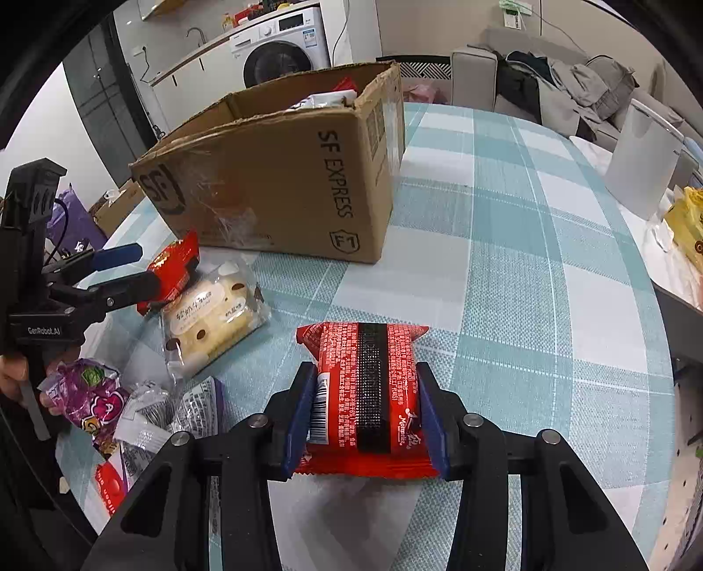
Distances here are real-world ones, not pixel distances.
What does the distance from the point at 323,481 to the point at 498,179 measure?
0.31 meters

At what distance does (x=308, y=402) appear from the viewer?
0.312 ft

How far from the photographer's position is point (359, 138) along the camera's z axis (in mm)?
111

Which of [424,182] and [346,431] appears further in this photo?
[424,182]

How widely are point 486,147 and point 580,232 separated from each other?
0.579 ft

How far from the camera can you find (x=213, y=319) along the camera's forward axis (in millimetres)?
162

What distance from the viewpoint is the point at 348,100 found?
103 millimetres

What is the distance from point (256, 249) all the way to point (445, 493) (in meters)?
0.22

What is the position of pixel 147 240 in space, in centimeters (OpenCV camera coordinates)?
(-29.4, -8.7, 27.3)

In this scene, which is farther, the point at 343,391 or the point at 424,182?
the point at 424,182

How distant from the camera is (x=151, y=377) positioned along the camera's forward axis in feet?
0.53

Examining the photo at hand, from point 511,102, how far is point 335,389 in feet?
4.47

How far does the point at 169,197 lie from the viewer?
0.17 metres

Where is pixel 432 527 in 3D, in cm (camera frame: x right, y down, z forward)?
(3.5, 11.3, 9.8)

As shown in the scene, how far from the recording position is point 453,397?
8.9 centimetres

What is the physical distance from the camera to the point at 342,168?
0.13 m

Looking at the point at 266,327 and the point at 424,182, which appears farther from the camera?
the point at 424,182
